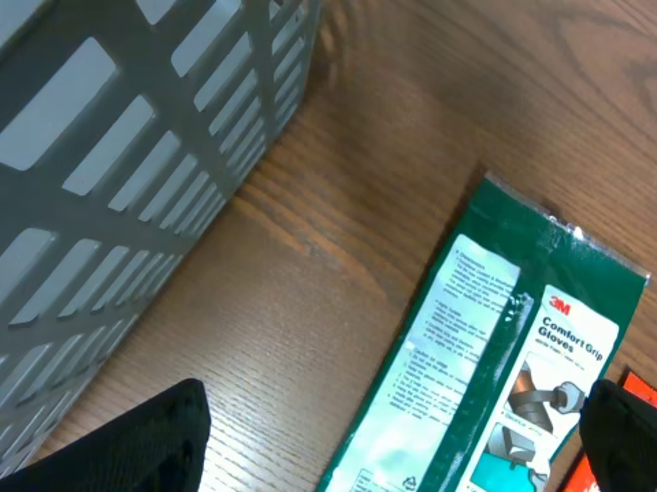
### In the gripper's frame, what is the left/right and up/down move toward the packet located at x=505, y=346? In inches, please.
2.8 inches to the right, 4.3 inches down

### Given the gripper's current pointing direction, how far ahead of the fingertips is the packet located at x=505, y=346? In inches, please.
approx. 6.1 inches

